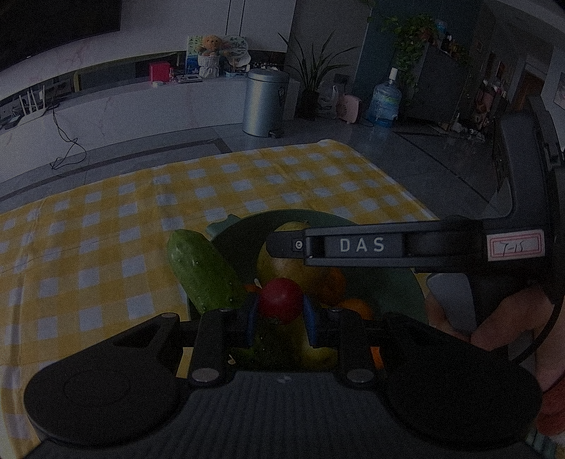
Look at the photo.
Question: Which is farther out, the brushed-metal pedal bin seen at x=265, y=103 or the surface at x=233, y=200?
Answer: the brushed-metal pedal bin seen at x=265, y=103

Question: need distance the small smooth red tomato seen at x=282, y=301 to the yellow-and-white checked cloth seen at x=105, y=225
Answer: 30.6cm

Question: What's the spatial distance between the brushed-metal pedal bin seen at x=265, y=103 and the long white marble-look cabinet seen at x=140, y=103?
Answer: 73.4cm

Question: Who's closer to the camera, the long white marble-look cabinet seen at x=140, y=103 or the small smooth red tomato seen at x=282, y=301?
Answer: the small smooth red tomato

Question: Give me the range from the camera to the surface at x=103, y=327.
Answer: 21.3cm

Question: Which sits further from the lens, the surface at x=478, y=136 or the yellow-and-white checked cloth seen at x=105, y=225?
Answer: the surface at x=478, y=136

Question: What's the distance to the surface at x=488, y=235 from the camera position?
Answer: 8.8cm

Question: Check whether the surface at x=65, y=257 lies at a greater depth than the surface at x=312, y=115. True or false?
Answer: false

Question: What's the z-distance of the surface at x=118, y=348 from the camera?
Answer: 6.3cm

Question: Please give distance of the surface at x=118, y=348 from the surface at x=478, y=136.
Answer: 498.1cm

